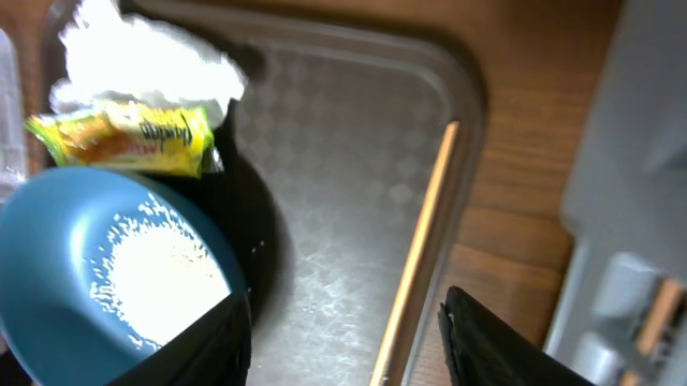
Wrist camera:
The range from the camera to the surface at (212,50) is 21.8 cm.
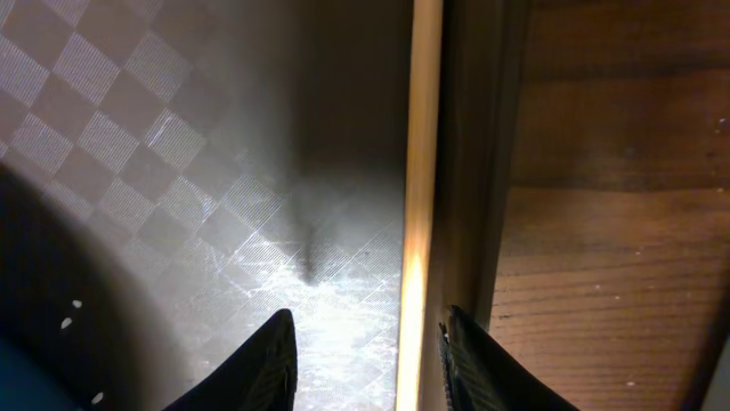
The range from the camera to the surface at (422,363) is 11.9 cm.
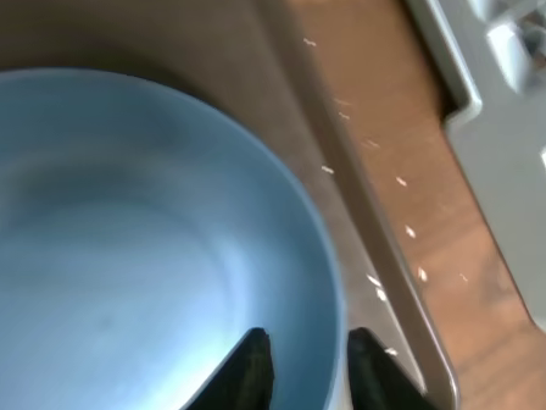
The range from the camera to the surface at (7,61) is 19.5 cm.
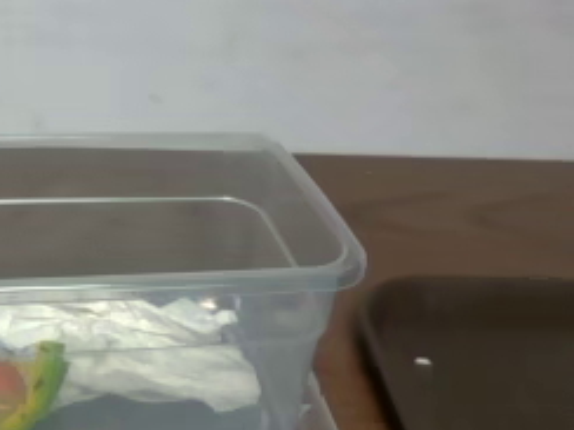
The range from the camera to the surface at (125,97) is 60.8 cm.
